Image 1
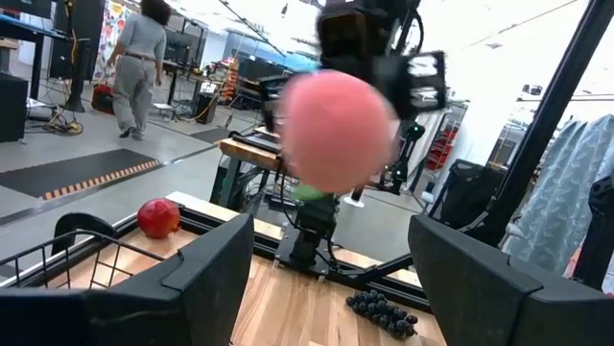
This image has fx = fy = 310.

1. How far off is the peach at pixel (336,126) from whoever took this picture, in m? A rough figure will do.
0.2 m
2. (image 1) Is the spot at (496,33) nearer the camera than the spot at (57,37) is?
no
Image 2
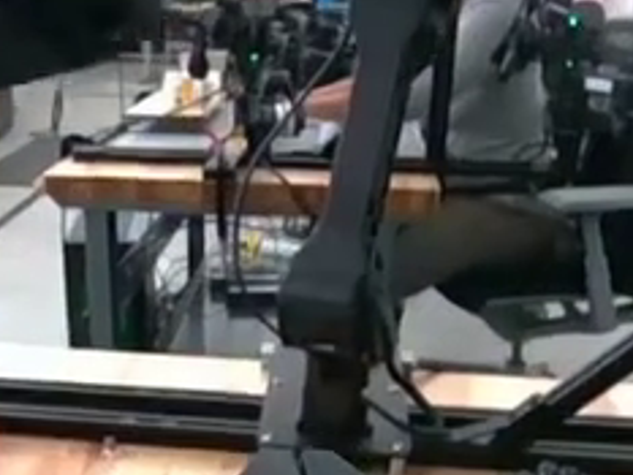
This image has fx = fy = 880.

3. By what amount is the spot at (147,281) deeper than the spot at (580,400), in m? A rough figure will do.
1.6 m
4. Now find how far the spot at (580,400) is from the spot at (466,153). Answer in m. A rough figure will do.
1.0 m
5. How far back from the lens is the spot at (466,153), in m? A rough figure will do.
1.7 m
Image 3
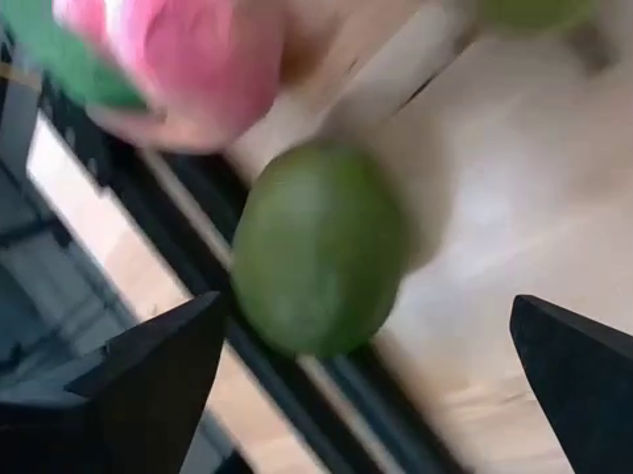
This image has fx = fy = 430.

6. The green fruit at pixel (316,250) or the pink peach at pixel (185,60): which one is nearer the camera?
the pink peach
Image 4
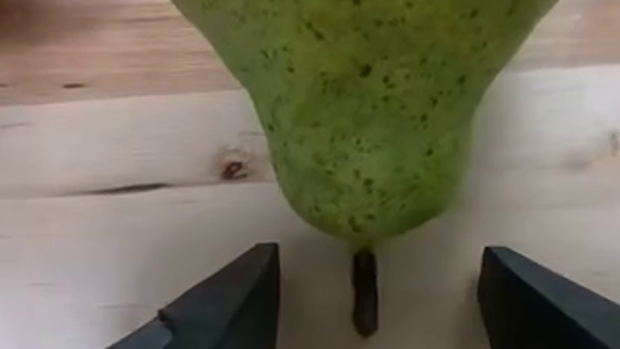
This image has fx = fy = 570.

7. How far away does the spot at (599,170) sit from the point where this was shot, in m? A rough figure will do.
0.1 m
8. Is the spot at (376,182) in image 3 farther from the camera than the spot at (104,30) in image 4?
yes
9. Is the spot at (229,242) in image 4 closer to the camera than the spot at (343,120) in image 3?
yes
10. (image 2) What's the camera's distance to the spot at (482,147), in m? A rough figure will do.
1.7 m
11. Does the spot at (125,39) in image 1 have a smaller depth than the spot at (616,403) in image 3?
no
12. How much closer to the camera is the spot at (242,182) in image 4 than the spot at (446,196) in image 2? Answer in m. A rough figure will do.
1.6 m
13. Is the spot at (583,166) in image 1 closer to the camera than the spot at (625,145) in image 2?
no
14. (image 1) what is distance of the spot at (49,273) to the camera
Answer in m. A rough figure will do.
0.5 m
